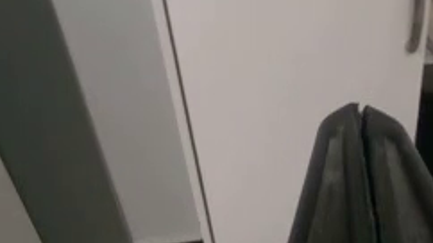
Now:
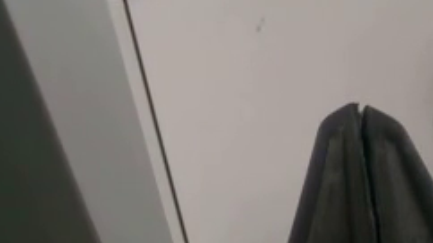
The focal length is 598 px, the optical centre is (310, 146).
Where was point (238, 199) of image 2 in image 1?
[241, 116]
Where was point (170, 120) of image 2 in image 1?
[186, 40]
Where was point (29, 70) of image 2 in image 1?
[57, 22]
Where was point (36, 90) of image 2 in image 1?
[63, 40]
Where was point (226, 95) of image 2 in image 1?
[232, 19]
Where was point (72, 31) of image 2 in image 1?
out of view
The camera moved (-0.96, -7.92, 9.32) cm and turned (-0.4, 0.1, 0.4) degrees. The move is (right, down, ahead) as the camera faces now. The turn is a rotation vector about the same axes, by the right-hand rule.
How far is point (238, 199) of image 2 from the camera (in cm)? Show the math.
Same point in image 1: (241, 116)
Lens distortion: small
Without the rotation = (241, 116) rotated by (0.4, -0.1, -0.4) degrees = (240, 112)
Shift in y = 112 - 199 = -87 px
Pixels from centre = 112 - 146 = -34 px
Depth = (focal length * move down - pixels from centre * move ahead) / shift = (598 * (-7.92) - (-34) * 9.32) / (-87) = (-4736.16 - (-316.88)) / (-87) = -4419.28 / (-87) = 50.8 cm
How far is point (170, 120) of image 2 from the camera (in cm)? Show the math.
Same point in image 1: (186, 40)
Lens distortion: small
Without the rotation = (186, 40) rotated by (0.4, -0.1, -0.4) degrees = (184, 37)
Shift in y = 37 - 120 = -83 px
Pixels from centre = 37 - 146 = -109 px
Depth = (focal length * move down - pixels from centre * move ahead) / shift = (598 * (-7.92) - (-109) * 9.32) / (-83) = (-4736.16 - (-1015.88)) / (-83) = -3720.28 / (-83) = 44.8 cm
